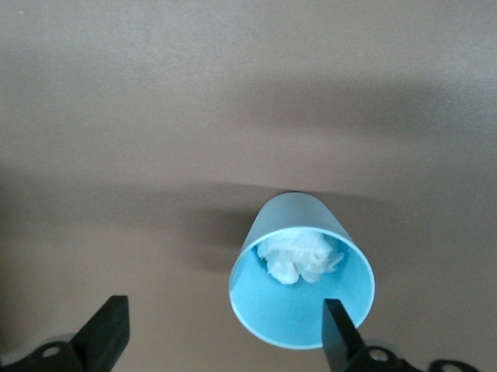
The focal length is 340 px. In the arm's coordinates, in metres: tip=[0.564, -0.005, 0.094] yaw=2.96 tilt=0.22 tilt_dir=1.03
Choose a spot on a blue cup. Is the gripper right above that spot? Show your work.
Blue cup: pixel (282, 314)
Going straight down, the gripper lands at: (232, 287)
Gap right in the picture ~ 0.029 m
Gap up in the picture ~ -0.028 m
Picture right, in the arm's axes = (cos(yaw), sin(yaw)) = (cos(2.96), sin(2.96)) = (-0.984, 0.181)
Picture up, in the arm's axes = (-sin(yaw), cos(yaw)) = (-0.181, -0.984)
Move = gap right * picture right + gap up * picture up = 0.029 * (-0.984, 0.181) + (-0.028) * (-0.181, -0.984) = (-0.023, 0.033) m
Goal = tip + move = (0.564, -0.005) + (-0.023, 0.033) = (0.541, 0.028) m
Distance to move = sqrt((-0.023)**2 + 0.033**2) = 0.040 m
Lined up (within 0.02 m)? 0.040 >= 0.02, so no
